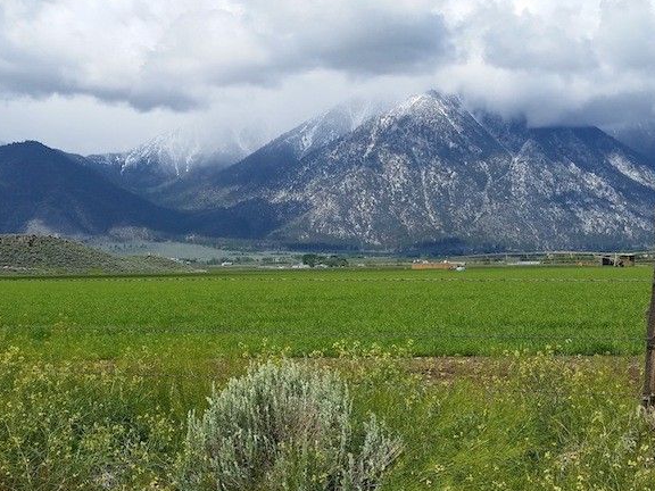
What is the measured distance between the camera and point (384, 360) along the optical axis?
724 cm

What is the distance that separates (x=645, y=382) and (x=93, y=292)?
5364cm

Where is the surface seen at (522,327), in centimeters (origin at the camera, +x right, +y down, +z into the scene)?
(601, 256, 2805)

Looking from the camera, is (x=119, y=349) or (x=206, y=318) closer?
(x=119, y=349)

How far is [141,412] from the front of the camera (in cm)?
733

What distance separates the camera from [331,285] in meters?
60.4

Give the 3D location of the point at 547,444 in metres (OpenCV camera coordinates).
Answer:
(1.56, 1.42, 6.44)

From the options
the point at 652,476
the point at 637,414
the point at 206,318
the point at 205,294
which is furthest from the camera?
the point at 205,294

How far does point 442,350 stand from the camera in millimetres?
21047

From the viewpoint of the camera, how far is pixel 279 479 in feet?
17.8

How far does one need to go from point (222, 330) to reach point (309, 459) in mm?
20729

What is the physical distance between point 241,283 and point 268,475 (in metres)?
63.4

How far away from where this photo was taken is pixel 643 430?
6.24m

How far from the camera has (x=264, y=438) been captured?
5844 millimetres

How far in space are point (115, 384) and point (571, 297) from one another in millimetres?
40507

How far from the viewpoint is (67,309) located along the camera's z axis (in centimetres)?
3890

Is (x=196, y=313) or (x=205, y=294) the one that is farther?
(x=205, y=294)

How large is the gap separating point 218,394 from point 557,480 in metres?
2.39

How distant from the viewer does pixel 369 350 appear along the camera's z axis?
842 cm

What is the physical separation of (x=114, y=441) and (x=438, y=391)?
8.17 ft

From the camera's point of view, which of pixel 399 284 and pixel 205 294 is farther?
pixel 399 284

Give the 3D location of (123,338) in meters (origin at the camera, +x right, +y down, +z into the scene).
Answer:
(-5.47, 2.48, 23.54)

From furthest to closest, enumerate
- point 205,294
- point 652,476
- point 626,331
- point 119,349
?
point 205,294
point 626,331
point 119,349
point 652,476
